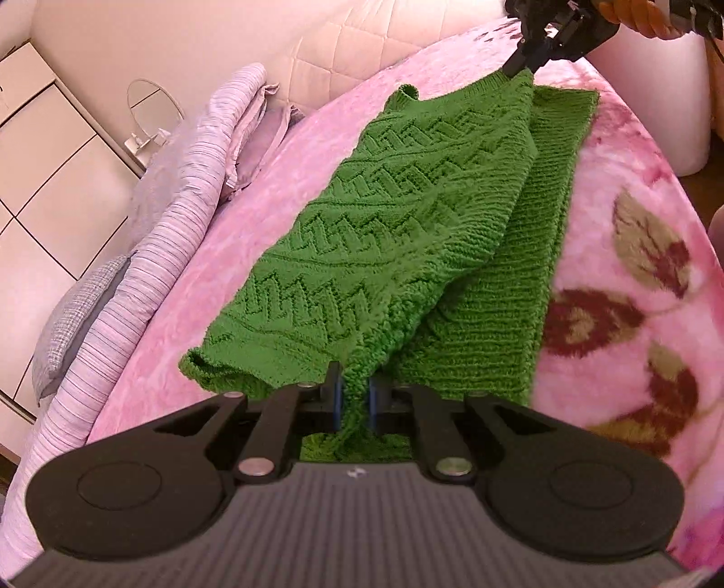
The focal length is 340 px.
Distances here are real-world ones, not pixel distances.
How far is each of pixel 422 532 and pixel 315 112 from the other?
1.160 metres

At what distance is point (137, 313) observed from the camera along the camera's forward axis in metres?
0.590

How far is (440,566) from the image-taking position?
0.035 meters

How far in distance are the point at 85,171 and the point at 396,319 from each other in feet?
7.641

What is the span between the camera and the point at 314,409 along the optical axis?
94 mm

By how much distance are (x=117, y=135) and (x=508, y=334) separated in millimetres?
2399

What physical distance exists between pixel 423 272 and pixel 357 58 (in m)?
0.999

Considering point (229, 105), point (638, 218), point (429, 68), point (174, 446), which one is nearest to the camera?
point (174, 446)

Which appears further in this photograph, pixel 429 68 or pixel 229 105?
pixel 229 105

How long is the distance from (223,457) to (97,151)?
2.429 meters

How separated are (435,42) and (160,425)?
3.367ft

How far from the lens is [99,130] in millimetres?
1543

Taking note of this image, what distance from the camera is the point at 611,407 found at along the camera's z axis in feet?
0.339

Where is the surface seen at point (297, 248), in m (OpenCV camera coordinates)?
(-0.047, -0.031, 0.263)

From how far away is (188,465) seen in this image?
5.6cm

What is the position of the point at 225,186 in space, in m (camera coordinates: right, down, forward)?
(-0.359, -0.278, 0.839)

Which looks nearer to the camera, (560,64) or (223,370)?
(223,370)

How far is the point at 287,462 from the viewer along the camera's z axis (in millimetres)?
62

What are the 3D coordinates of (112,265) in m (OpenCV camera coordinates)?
(-0.620, -0.055, 0.687)

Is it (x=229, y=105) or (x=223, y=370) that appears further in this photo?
(x=229, y=105)

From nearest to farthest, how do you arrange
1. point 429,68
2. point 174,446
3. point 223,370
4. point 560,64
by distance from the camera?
1. point 174,446
2. point 223,370
3. point 560,64
4. point 429,68

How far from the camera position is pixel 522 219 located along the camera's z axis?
0.545 ft

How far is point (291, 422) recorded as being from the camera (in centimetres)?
7.8
